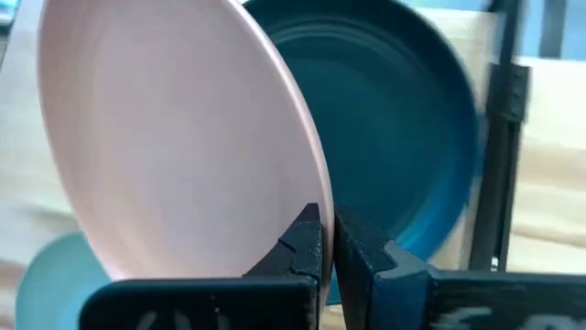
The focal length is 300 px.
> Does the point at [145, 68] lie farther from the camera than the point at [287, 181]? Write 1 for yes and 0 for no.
1
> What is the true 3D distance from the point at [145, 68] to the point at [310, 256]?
about 12.7 cm
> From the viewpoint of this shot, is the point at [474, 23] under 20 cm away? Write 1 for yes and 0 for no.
0
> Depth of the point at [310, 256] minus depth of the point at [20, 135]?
about -37.0 cm
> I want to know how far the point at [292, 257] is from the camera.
about 6.6 cm
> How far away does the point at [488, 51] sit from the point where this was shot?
about 33.3 cm
